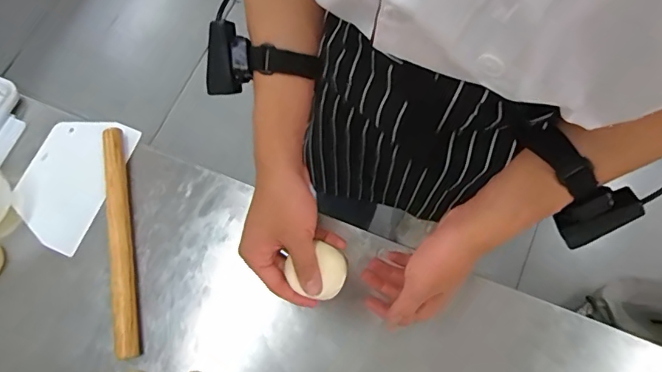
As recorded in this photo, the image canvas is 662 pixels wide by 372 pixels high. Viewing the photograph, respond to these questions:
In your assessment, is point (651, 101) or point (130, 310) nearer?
point (651, 101)

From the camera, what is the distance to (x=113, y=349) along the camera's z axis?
0.61 metres

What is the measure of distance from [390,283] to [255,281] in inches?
8.35

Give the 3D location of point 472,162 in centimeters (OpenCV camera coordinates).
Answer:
(18.0, -3.1, 61.4)

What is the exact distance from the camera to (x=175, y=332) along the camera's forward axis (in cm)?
61.7

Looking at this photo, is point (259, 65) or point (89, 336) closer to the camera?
point (259, 65)

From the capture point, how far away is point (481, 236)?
0.43 meters

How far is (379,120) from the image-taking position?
0.58m

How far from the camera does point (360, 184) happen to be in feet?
2.91

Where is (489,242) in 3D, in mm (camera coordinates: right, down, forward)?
(141, 49, 433)

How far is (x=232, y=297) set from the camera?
644 millimetres

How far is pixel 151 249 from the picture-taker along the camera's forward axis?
2.142ft

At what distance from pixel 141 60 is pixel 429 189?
126.6cm

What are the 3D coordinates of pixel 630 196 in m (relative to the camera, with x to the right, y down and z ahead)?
(0.257, 0.009, 0.414)

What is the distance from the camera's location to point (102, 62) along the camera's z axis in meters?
1.56

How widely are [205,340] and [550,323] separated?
17.31 inches

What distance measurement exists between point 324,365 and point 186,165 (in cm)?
32.9

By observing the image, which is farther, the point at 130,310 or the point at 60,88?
the point at 60,88

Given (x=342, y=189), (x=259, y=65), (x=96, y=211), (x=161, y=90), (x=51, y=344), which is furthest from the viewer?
(x=161, y=90)

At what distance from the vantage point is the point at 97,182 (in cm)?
67.8

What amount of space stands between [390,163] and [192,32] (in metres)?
1.28

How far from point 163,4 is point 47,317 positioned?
1.37 m

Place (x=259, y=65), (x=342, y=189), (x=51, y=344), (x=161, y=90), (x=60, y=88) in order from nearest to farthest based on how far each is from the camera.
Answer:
(x=259, y=65) → (x=51, y=344) → (x=342, y=189) → (x=60, y=88) → (x=161, y=90)
